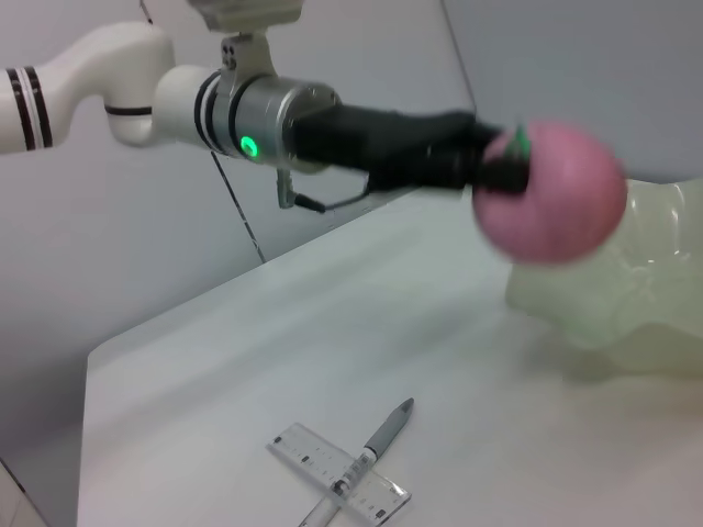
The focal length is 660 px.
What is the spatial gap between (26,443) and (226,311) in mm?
336

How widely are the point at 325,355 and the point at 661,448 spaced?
11.92 inches

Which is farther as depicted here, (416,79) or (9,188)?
(416,79)

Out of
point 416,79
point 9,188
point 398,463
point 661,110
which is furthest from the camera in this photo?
point 416,79

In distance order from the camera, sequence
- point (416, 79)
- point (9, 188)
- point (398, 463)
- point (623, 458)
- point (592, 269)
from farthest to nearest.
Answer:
point (416, 79) > point (9, 188) > point (592, 269) > point (398, 463) > point (623, 458)

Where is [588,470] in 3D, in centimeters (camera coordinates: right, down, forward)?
(12.5, 11.2, 36.7)

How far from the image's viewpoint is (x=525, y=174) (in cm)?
33.7

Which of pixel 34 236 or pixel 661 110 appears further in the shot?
pixel 34 236

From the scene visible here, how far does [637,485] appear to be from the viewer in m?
0.346

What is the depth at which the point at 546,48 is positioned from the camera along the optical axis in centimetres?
73.4

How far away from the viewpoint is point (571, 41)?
0.691m

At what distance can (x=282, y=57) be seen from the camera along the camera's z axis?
33.61 inches

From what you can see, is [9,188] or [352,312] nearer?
[352,312]

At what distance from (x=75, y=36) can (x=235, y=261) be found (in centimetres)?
33.0

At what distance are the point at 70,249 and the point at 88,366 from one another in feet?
0.481

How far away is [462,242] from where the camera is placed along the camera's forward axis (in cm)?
71.1

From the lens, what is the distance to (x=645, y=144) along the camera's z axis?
26.16 inches

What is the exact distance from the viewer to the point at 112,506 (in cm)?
50.2

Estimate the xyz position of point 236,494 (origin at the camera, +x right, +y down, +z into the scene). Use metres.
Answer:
(-0.084, 0.157, 0.460)

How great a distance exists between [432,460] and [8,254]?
614 millimetres

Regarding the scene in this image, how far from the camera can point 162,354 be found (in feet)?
2.407

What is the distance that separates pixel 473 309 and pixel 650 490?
0.249 metres

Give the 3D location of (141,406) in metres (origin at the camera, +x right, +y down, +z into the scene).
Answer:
(-0.207, 0.134, 0.636)
